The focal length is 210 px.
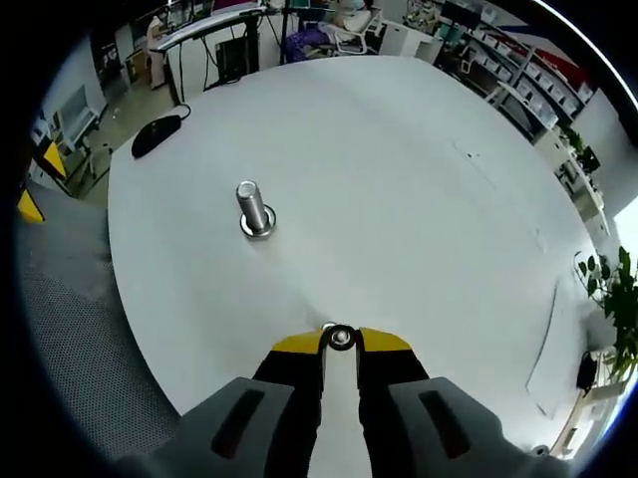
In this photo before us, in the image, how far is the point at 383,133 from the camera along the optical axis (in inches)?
11.92

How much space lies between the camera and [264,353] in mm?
161

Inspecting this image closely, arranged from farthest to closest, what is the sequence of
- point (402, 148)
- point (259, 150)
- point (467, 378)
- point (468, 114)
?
point (468, 114) → point (402, 148) → point (259, 150) → point (467, 378)

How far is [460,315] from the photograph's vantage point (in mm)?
196

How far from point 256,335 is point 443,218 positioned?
253 millimetres

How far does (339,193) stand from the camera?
24.0cm

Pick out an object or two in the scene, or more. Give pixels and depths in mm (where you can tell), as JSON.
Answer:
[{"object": "small metal washer", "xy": [341, 338], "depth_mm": 120}, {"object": "black mouse", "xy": [156, 135]}, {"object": "round white table", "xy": [419, 199], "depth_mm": 254}]

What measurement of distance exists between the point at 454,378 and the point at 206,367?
0.254 meters

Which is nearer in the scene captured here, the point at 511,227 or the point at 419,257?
the point at 419,257

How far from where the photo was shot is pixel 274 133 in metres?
0.273

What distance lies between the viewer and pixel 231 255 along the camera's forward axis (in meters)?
0.194

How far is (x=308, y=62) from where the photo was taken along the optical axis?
0.425 meters

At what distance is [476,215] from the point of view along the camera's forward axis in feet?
0.855

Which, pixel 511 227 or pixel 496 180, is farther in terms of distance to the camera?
pixel 496 180

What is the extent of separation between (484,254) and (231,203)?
33.0cm

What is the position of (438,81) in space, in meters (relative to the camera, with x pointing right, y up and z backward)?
(0.374, 0.557, -0.519)

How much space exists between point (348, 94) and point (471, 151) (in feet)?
0.901

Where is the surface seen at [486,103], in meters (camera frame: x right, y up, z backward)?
(0.646, 0.567, -0.560)
